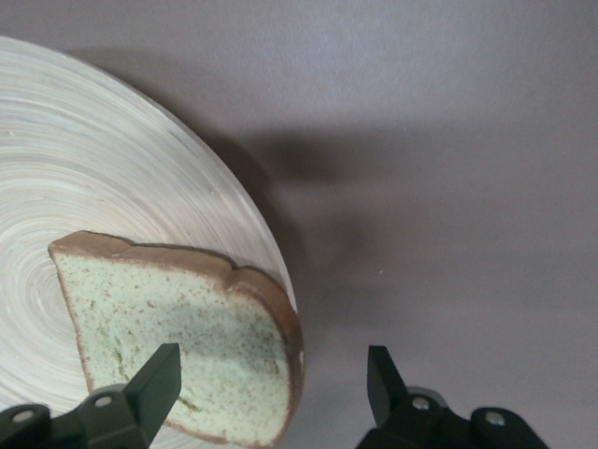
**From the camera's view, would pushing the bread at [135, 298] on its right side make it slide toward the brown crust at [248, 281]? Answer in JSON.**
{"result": "no"}

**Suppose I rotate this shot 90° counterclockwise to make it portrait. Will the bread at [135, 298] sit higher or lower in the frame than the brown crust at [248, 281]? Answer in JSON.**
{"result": "lower"}

